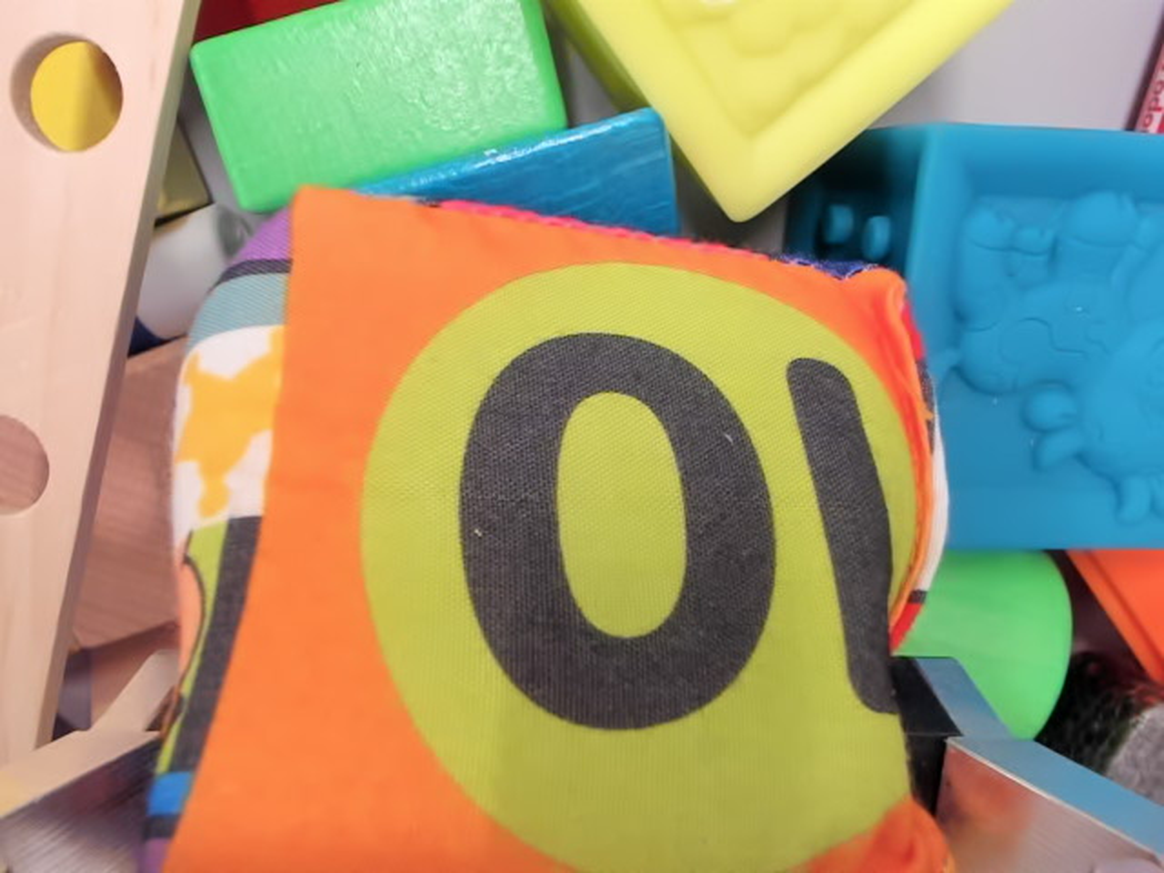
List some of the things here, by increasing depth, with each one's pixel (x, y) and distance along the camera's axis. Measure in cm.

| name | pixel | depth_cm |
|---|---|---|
| blue rubber block | [617, 170] | 11.0 |
| yellow rubber block | [755, 97] | 11.6 |
| green wooden block | [344, 93] | 11.9 |
| wooden plank with holes | [75, 230] | 12.0 |
| blue rubber block | [1032, 260] | 12.0 |
| yellow rubber block | [77, 90] | 13.7 |
| green round toy | [1004, 617] | 15.2 |
| yellow rubber block | [184, 190] | 15.9 |

